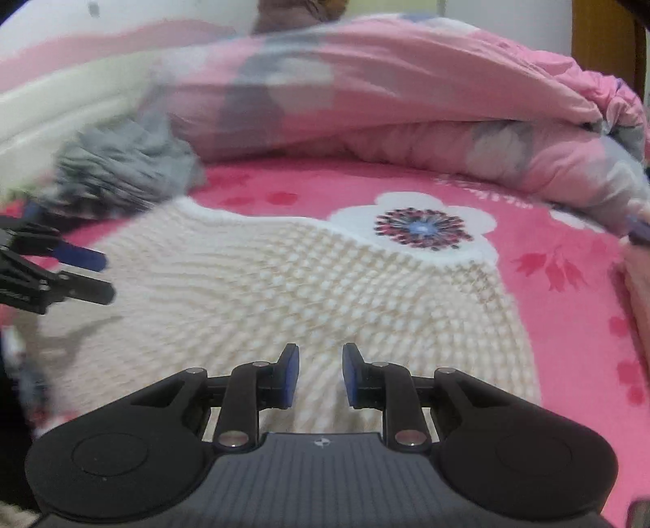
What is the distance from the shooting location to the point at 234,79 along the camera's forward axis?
0.48 meters

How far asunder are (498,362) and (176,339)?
230 millimetres

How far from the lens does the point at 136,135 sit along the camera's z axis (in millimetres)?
526

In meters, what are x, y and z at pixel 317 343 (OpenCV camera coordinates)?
(-0.003, 0.040, 0.185)

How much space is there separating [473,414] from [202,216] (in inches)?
13.82

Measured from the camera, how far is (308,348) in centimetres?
17.9

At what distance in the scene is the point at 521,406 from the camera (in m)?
0.06

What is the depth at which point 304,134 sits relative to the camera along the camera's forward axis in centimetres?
56.0

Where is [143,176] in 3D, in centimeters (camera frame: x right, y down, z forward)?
(-31.3, -17.8, 44.0)

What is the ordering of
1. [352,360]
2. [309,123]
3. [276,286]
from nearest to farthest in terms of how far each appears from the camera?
[352,360] → [276,286] → [309,123]

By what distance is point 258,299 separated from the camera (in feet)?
0.76

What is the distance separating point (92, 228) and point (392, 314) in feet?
1.68

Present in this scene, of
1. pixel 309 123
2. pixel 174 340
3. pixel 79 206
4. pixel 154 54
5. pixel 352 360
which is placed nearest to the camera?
pixel 352 360

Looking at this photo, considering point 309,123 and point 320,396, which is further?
point 309,123

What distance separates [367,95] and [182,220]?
1.211 feet

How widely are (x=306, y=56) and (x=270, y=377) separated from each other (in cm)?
54.8

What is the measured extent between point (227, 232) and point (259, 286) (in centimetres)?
9.4

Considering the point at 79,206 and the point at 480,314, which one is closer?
the point at 480,314

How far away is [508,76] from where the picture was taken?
363 millimetres

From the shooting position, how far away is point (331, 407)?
0.484 feet

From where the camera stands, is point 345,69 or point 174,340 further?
point 345,69

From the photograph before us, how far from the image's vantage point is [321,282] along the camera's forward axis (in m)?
0.24

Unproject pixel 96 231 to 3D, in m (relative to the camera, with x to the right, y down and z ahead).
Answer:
(-0.388, -0.081, 0.408)
